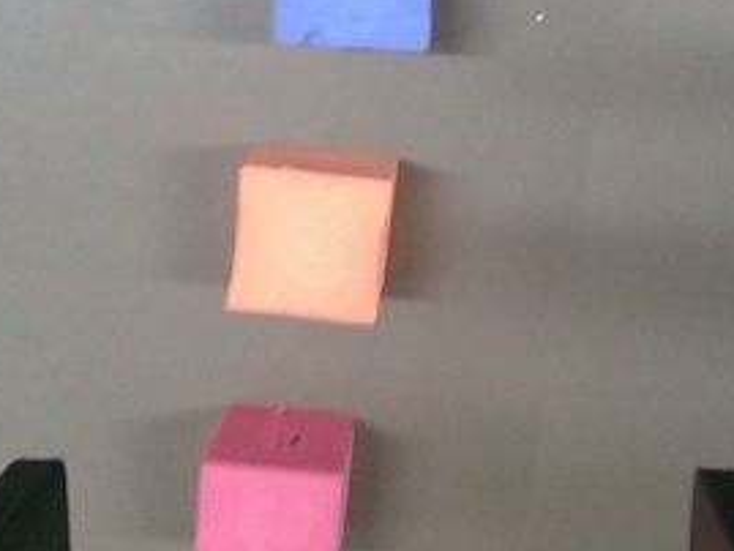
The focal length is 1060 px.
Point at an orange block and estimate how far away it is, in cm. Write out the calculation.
Position in the image: (315, 205)
Opposite edges: (239, 226), (388, 242)
Apparent size = √((388 − 239)² + (242 − 226)²) = 150 px
True size ≈ 6.0 cm
Distance from the camera = focal length × true size ÷ apparent size = 1060 × 6.0 ÷ 150 = 42.4 cm
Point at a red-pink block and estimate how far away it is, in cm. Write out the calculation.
Position in the image: (271, 492)
Opposite edges: (201, 496), (345, 509)
Apparent size = √((345 − 201)² + (509 − 496)²) = 145 px
True size ≈ 6.1 cm
Distance from the camera = focal length × true size ÷ apparent size = 1060 × 6.1 ÷ 145 = 44.6 cm
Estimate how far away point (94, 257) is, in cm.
48.8
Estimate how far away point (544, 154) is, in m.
0.483
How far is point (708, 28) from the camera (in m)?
0.475
